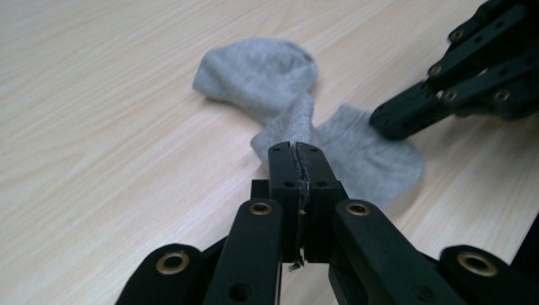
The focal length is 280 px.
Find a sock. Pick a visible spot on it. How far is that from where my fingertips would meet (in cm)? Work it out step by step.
Where the fingertips would meet: pixel (293, 171), depth ≈ 11.4 cm
Sock: pixel (257, 73), depth ≈ 21.2 cm
Forward = object depth − fingertip depth = 21.2 − 11.4 = 9.8 cm
Right of the fingertips ≈ -1.9 cm
Down from the fingertips ≈ -6.9 cm
Total distance = √(forward² + right² + down²) = √(9.8² + (-1.9)² + (-6.9)²) = 12.1 cm
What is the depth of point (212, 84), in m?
0.208
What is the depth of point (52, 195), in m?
0.182
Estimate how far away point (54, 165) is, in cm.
19.6
